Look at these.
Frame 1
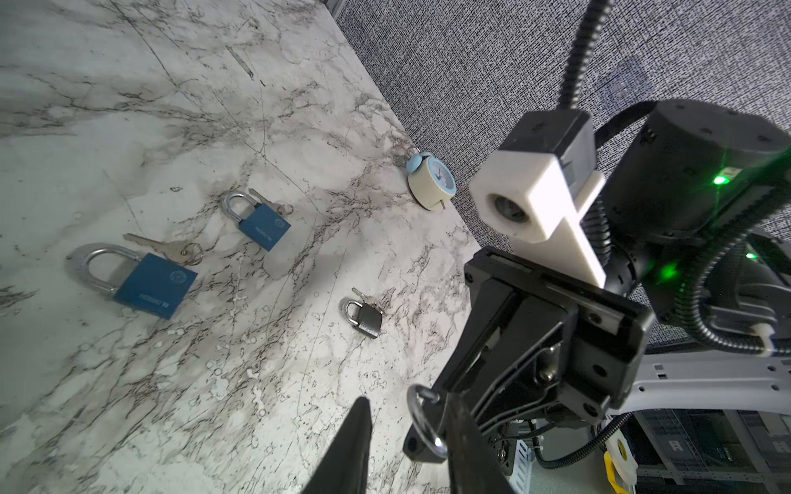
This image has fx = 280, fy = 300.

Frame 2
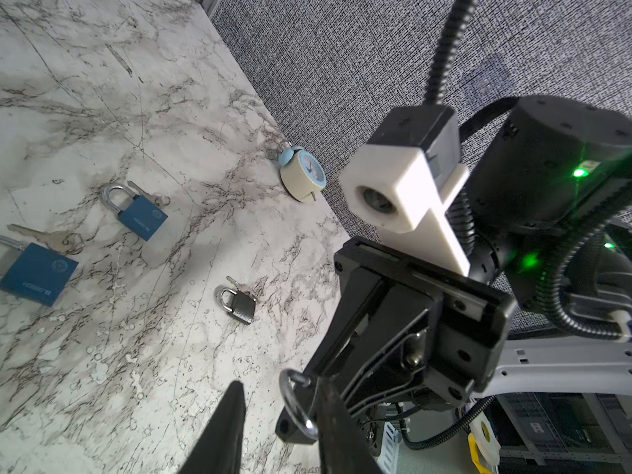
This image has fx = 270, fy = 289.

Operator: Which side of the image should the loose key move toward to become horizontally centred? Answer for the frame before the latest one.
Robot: right
